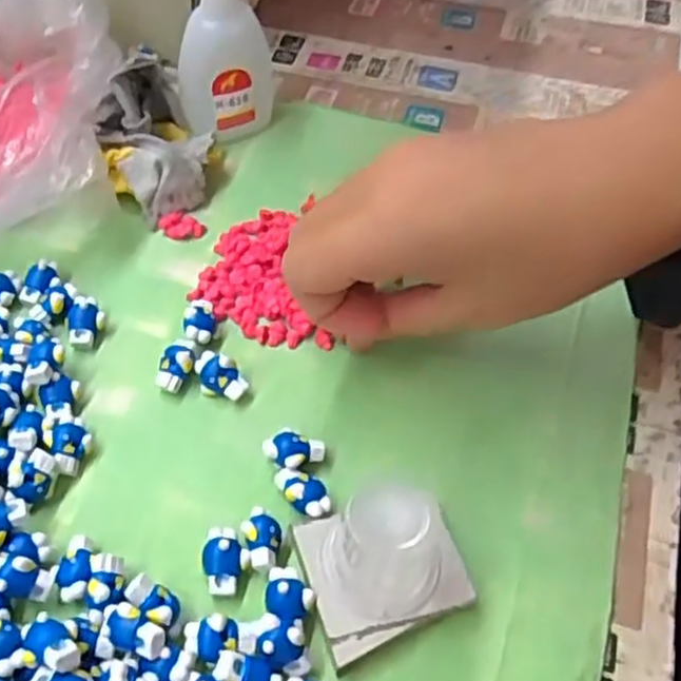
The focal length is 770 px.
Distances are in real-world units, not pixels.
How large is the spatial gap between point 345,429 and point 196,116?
0.594 feet

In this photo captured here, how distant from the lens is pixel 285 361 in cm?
30.8

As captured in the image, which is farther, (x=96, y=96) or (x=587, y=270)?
(x=96, y=96)

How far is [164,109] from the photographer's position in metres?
0.385

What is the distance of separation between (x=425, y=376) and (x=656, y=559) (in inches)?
3.91

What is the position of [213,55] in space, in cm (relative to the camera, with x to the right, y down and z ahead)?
(-6.1, -13.1, 35.4)

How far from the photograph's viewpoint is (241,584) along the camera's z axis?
0.814 feet

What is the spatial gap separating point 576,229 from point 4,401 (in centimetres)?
20.2

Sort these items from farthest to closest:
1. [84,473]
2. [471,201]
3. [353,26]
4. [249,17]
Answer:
[353,26] → [249,17] → [84,473] → [471,201]

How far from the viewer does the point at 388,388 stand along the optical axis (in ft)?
1.000

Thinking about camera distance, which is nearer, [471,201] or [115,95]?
[471,201]

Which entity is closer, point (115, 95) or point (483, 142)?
point (483, 142)

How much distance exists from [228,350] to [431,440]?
88 mm

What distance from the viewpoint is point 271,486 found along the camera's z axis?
274 mm

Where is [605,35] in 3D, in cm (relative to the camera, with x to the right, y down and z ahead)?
(13.8, -16.3, 45.0)

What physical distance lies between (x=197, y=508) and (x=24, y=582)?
0.064 meters

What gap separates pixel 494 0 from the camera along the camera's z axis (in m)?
0.465

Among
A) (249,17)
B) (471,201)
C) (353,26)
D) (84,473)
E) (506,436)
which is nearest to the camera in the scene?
(471,201)

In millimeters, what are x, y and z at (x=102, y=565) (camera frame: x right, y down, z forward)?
(-78, 73, 237)

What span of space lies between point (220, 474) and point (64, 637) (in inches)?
3.19

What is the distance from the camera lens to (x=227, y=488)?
27.1 cm

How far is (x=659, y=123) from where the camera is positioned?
10.10 inches

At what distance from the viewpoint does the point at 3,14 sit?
1.239 feet
